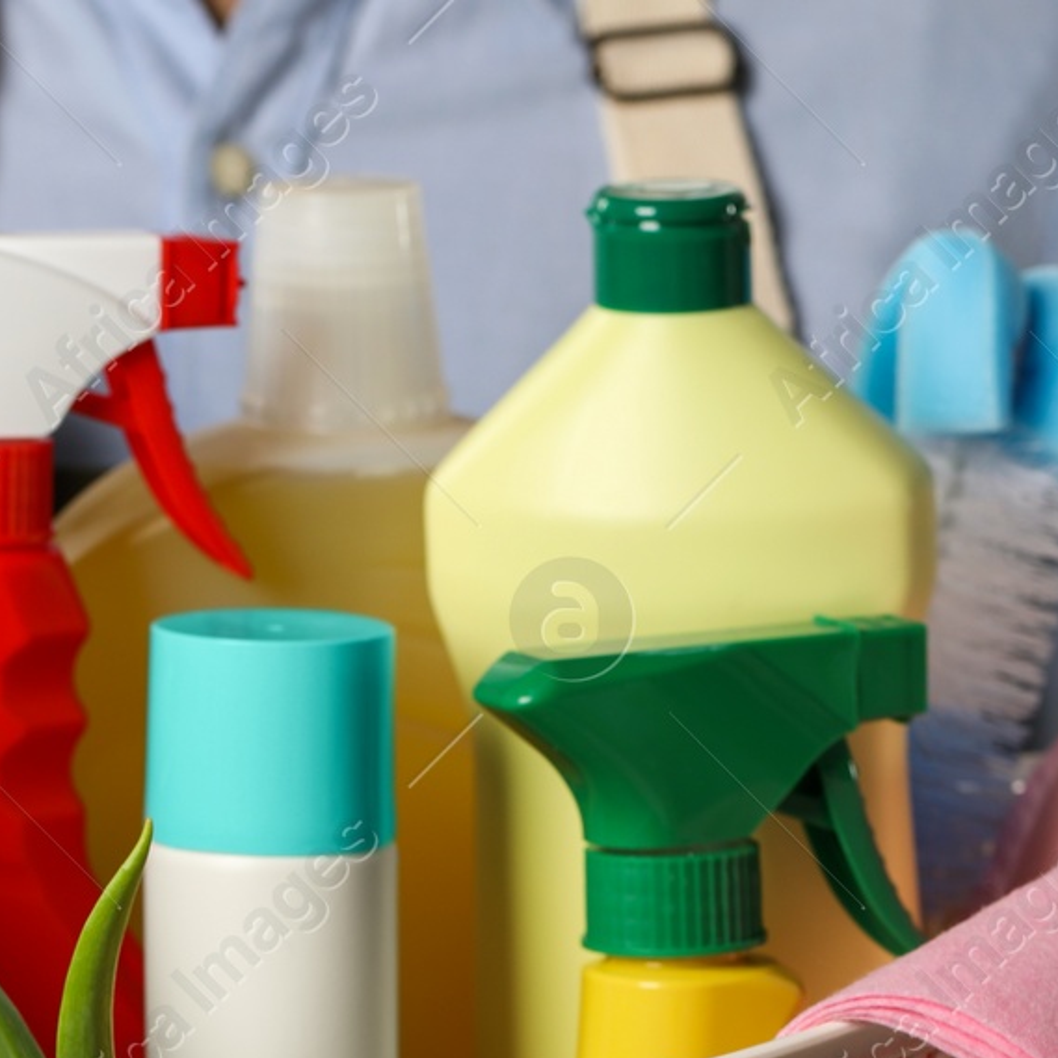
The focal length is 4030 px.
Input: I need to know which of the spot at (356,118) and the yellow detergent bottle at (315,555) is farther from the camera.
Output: The spot at (356,118).
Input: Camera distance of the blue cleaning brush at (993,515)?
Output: Around 89.6 cm.
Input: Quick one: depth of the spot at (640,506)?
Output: Around 80.9 cm.
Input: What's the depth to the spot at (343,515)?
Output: Around 87.4 cm.
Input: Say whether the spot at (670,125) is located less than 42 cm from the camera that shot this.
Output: Nope.
